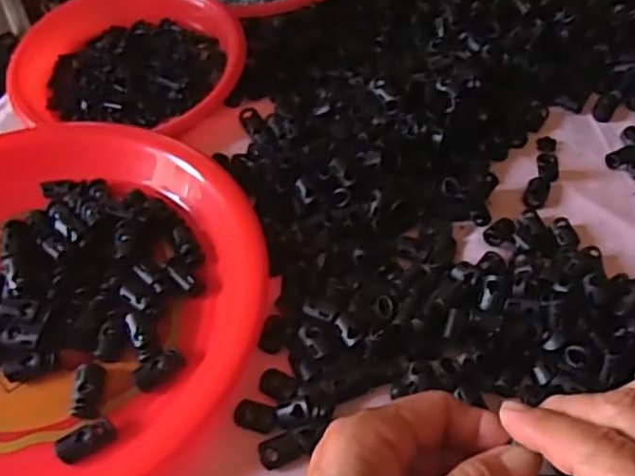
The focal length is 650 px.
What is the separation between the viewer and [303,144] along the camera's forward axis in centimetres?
43.1

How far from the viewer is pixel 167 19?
20.59 inches

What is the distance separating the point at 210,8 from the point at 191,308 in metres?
0.237

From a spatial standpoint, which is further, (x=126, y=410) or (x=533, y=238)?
(x=533, y=238)

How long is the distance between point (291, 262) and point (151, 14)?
0.848ft

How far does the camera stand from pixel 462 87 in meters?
0.436

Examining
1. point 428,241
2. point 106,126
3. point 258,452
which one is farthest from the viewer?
point 106,126

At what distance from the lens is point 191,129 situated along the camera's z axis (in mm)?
456

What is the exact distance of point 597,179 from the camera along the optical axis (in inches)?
16.39

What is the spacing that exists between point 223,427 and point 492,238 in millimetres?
188

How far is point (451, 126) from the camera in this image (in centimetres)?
42.0

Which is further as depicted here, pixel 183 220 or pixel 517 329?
pixel 183 220

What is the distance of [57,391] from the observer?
1.134 feet

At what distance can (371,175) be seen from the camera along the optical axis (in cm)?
40.2

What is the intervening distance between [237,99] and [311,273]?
169 mm

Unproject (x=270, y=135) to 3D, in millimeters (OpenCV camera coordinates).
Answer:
(-31, -69, 448)

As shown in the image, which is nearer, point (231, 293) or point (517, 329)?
point (517, 329)

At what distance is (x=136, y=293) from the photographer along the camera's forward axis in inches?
14.66

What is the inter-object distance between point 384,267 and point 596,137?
18.6 centimetres

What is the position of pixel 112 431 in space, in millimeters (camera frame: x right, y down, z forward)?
(-102, 97, 333)

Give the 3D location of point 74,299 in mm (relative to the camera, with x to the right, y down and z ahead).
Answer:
(-134, 35, 375)

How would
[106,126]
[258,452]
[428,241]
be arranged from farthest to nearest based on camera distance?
[106,126] > [428,241] > [258,452]

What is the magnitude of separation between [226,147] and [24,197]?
0.130 meters
